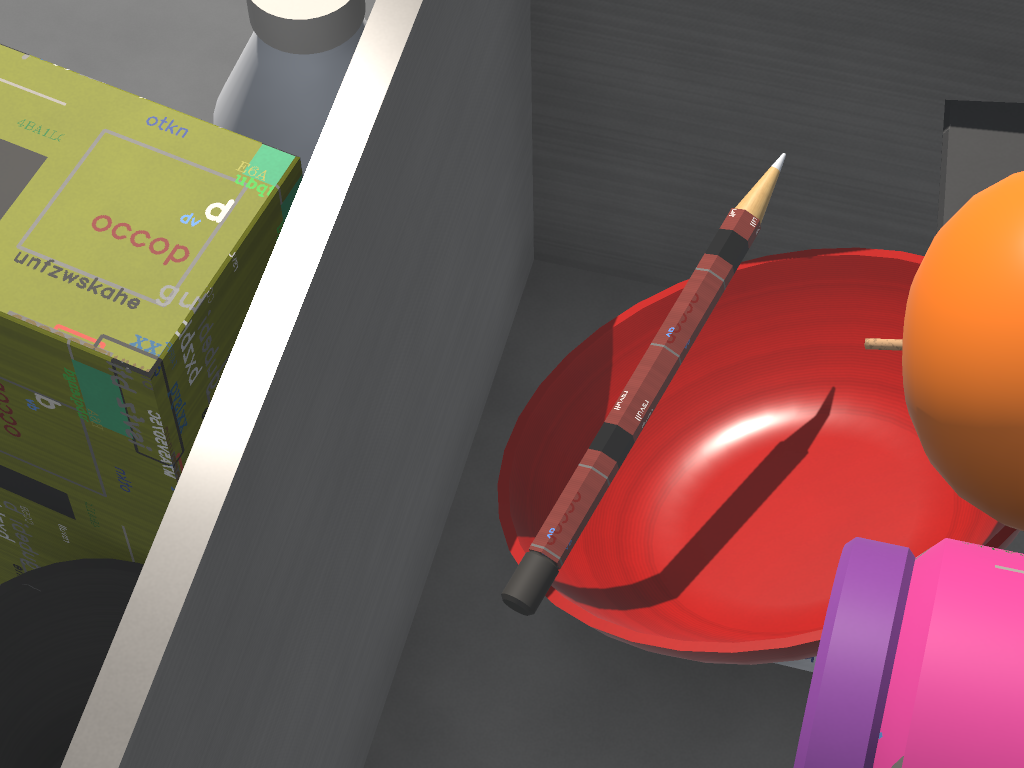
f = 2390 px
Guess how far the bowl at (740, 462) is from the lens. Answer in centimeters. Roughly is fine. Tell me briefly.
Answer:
Measured from the camera, the bowl at (740, 462) is 63 centimetres away.
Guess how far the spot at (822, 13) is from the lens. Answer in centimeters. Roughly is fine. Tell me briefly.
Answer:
Measured from the camera, the spot at (822, 13) is 64 centimetres away.
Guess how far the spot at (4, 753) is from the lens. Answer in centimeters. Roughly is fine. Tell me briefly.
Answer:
Measured from the camera, the spot at (4, 753) is 65 centimetres away.
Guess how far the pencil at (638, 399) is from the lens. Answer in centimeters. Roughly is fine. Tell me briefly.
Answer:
Measured from the camera, the pencil at (638, 399) is 58 centimetres away.
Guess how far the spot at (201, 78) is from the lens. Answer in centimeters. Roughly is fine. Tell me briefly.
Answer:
Measured from the camera, the spot at (201, 78) is 124 centimetres away.
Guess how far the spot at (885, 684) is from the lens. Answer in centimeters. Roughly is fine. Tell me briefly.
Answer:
Measured from the camera, the spot at (885, 684) is 46 centimetres away.
